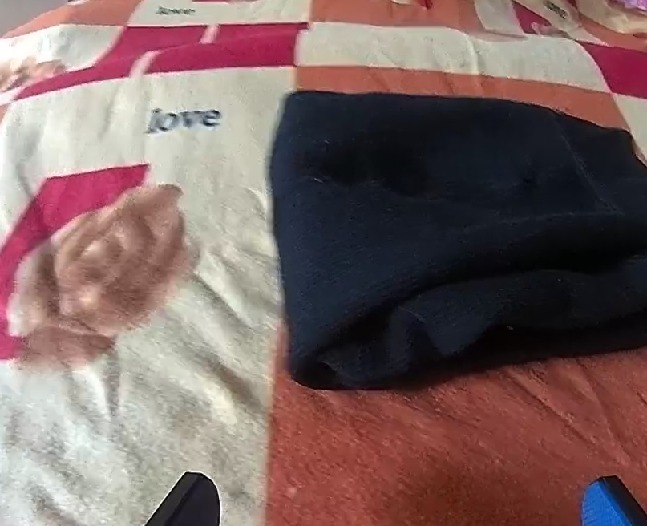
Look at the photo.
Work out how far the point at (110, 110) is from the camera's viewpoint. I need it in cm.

34.2cm.

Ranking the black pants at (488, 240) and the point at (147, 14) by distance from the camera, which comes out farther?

The point at (147, 14).

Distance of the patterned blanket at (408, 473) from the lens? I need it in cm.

14.4cm.

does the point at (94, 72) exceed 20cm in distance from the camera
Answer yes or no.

Yes.

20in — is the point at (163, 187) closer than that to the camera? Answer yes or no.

Yes.

